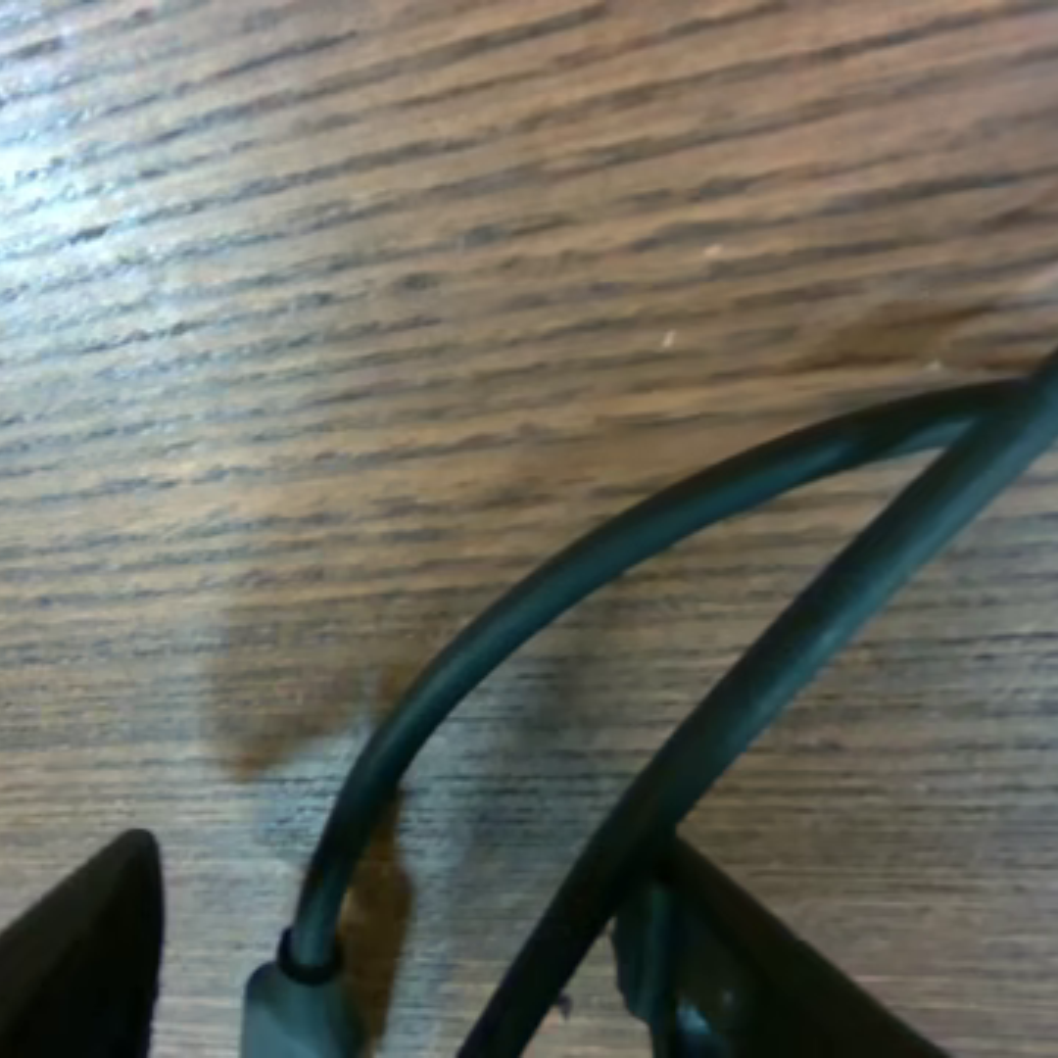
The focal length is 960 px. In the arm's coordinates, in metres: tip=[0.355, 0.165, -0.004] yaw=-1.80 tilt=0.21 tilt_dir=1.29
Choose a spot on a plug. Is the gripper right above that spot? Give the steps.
Plug: at (310, 994)
Spot straight below the gripper: (422, 824)
Error right in the image ≈ -0.012 m
Error up in the image ≈ -0.020 m
Image right, in the arm's axes = (cos(yaw), sin(yaw)) = (cos(-1.80), sin(-1.80)) = (-0.227, -0.974)
Image up, in the arm's axes = (-sin(yaw), cos(yaw)) = (0.974, -0.227)
Move = error right × image right + error up × image up = -0.012 × (-0.227, -0.974) + (-0.020) × (0.974, -0.227) = (-0.017, 0.016) m
Goal = tip + move = (0.355, 0.165) + (-0.017, 0.016) = (0.338, 0.181) m
Distance to move = √((-0.017)² + 0.016²) = 0.023 m
Lined up (within 0.02 m)? 0.023 ≥ 0.02, so no
